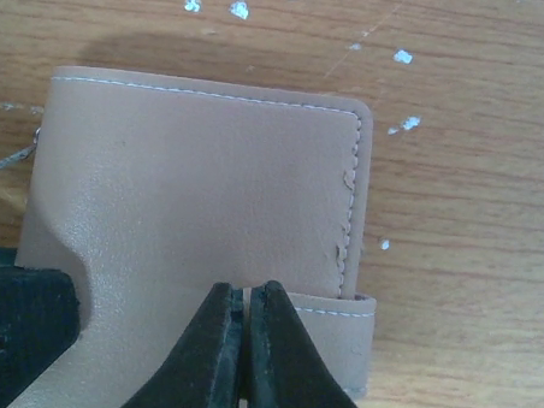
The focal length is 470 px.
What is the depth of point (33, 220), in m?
0.102
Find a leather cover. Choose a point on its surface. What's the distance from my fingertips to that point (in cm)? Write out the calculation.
Where the fingertips would meet: at (251, 302), depth ≈ 9.6 cm
Leather cover: at (176, 185), depth ≈ 10.2 cm
Forward = object depth − fingertip depth = 10.2 − 9.6 = 0.6 cm
Right of the fingertips ≈ -1.6 cm
Down from the fingertips ≈ -2.3 cm
Straight-line distance = √(forward² + right² + down²) = √(0.6² + (-1.6)² + (-2.3)²) = 2.9 cm
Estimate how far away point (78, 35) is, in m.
0.121
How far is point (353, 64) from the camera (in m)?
0.124
